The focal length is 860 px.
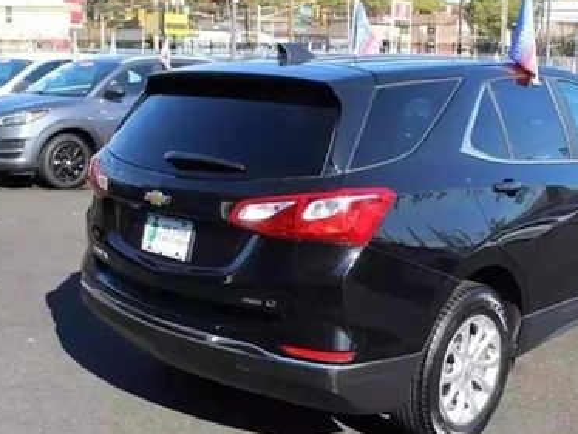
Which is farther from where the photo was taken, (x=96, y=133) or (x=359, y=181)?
(x=96, y=133)

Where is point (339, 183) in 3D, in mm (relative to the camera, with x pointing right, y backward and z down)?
(197, -3379, -134)

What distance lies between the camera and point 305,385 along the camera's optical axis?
11.1 ft

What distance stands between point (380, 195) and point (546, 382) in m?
1.89

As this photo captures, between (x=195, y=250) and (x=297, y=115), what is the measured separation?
0.71 m

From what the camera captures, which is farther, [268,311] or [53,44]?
[53,44]

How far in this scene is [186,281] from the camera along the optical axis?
3.65 metres

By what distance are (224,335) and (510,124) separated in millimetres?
1807

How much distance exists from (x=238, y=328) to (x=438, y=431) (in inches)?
40.0

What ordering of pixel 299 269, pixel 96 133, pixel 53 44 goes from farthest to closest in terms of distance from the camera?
pixel 53 44 > pixel 96 133 > pixel 299 269

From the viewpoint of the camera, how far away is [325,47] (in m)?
47.6

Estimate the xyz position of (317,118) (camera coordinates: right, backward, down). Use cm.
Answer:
(12, -358, -41)

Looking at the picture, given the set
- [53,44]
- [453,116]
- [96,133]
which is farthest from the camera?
[53,44]

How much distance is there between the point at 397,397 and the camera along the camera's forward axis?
356cm

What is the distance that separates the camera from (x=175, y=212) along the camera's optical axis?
12.1ft

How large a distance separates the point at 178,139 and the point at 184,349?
3.12 ft

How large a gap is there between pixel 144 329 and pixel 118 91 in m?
7.94

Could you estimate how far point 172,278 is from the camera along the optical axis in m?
3.72

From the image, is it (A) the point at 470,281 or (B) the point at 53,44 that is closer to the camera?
(A) the point at 470,281

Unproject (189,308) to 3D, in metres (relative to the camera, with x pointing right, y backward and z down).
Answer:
(-0.42, -3.68, 0.38)

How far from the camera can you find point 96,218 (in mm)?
4345

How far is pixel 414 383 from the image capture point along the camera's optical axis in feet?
11.9

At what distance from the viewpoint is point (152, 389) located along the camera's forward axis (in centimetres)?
452
